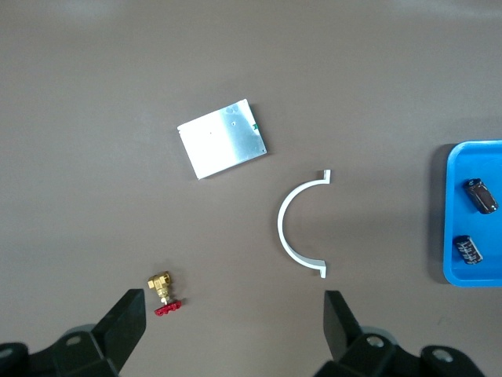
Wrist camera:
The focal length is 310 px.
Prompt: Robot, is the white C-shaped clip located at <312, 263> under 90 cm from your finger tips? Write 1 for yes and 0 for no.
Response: 1

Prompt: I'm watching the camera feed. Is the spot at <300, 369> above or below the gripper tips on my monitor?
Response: below

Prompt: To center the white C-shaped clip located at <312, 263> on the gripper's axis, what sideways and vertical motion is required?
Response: 11.9 cm right and 10.5 cm down

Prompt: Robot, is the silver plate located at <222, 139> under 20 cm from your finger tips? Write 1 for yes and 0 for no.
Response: 0

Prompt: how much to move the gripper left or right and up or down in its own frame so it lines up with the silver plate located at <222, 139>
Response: 4.4 cm left and 12.0 cm up

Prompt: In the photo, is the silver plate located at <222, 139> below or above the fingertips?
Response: above

